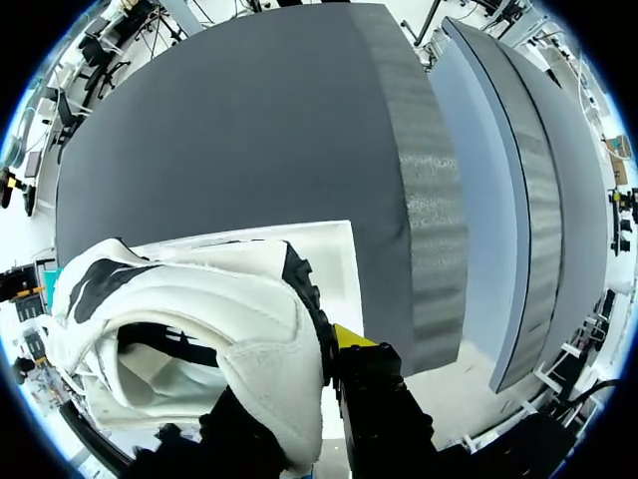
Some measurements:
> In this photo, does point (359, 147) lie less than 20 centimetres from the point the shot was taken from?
no
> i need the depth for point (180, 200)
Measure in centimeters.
34.0 centimetres
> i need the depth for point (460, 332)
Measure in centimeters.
33.3 centimetres
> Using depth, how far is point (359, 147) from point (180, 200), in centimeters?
34.2 centimetres
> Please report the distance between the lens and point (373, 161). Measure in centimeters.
31.9 centimetres
